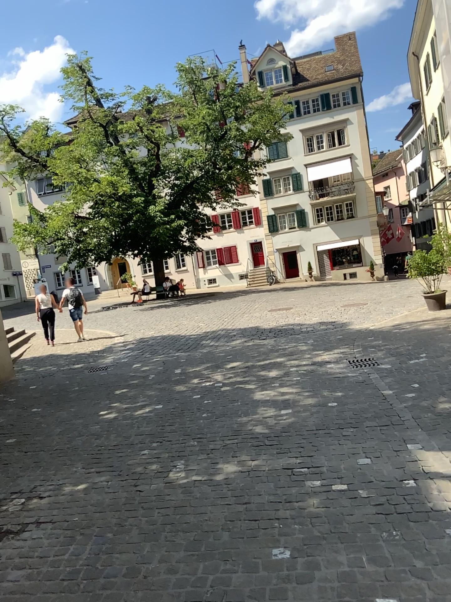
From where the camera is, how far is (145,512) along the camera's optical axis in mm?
3184

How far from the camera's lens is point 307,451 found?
3891 millimetres

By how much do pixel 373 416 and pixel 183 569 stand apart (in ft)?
8.29

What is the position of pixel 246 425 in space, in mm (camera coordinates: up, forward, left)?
(-1182, 4691, -190)

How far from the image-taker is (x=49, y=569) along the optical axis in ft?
8.83

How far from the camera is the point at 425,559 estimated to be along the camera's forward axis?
7.82 feet

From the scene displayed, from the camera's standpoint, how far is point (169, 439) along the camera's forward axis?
179 inches

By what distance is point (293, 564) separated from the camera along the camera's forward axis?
247 cm

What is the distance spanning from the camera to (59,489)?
3725 mm

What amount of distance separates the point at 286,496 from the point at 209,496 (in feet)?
1.69

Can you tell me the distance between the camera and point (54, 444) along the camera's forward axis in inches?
187

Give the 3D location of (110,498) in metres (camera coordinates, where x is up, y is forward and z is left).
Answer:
(-1.37, 3.46, 0.80)

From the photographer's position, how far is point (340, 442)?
4008 millimetres

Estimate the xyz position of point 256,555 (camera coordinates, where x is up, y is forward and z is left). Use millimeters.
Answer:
(-1321, 2590, -153)
